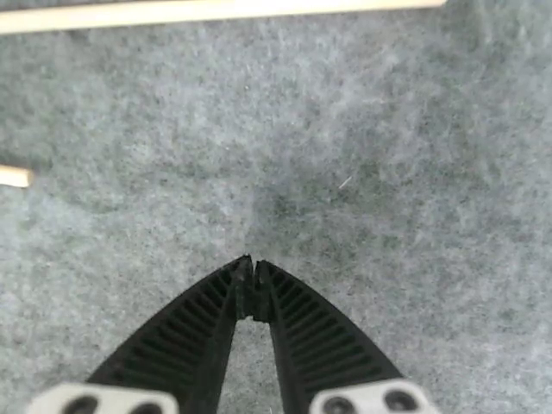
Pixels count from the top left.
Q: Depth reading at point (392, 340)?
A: The distance from the camera to point (392, 340) is 0.14 m.
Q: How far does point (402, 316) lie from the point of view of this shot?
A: The estimated depth of point (402, 316) from the camera is 0.14 m.
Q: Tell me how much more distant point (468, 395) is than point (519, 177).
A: Compared with point (519, 177), point (468, 395) is farther from the lens by 0.02 m.
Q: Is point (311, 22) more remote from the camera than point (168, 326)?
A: yes
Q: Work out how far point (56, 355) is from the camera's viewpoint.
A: Point (56, 355) lies at roughly 0.14 m from the camera.
